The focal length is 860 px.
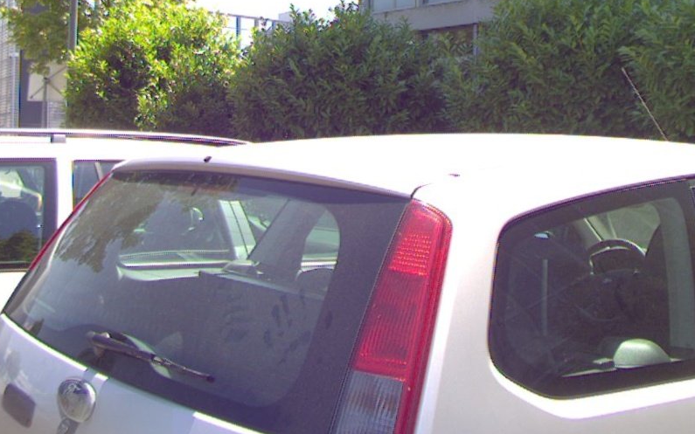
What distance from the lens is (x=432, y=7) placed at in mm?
13442

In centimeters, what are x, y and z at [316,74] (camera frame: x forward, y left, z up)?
(968, 36, 156)

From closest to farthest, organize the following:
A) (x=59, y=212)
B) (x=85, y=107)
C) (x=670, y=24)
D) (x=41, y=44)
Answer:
(x=59, y=212)
(x=670, y=24)
(x=85, y=107)
(x=41, y=44)

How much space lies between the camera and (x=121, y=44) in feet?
42.6

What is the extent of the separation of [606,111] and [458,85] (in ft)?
5.41

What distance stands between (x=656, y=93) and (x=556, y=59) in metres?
1.52

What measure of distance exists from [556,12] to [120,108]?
689 centimetres

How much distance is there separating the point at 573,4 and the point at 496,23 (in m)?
0.94

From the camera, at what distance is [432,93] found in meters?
10.1

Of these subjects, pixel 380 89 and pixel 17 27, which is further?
pixel 17 27

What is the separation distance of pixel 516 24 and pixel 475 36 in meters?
0.62

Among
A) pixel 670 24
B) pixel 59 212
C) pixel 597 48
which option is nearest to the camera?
pixel 59 212

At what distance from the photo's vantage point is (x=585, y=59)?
8.05 metres

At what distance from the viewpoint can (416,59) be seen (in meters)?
10.2

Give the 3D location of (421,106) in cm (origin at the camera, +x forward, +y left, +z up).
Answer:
(1002, -85, 125)

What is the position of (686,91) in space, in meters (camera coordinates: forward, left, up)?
(6.77, -2.61, 0.94)

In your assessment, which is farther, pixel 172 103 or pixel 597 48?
pixel 172 103

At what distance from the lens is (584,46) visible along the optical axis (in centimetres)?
817

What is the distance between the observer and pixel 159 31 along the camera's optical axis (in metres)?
13.3

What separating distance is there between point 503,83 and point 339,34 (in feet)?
6.65

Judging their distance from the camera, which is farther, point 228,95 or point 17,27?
point 17,27

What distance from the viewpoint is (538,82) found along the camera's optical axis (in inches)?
325

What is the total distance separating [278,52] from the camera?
33.7 feet
